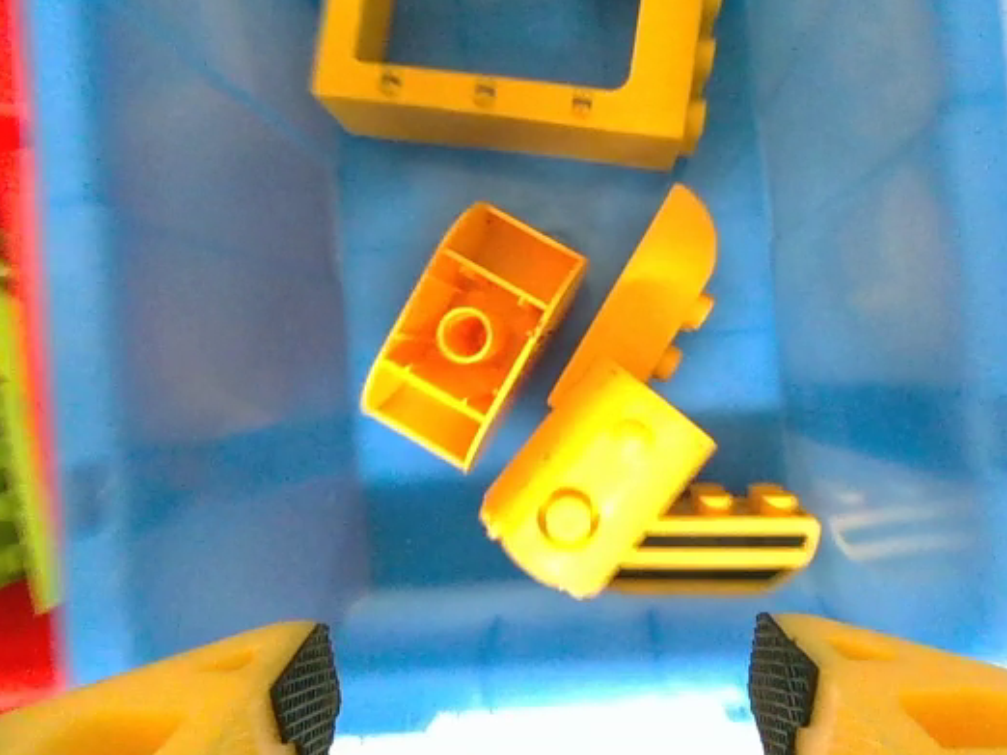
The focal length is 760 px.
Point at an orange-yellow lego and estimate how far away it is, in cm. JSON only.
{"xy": [496, 288], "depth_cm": 18.4}
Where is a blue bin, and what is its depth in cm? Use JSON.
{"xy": [240, 246], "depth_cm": 16.8}
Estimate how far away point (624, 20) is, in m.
0.217
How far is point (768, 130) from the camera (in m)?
0.204
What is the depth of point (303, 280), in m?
0.199
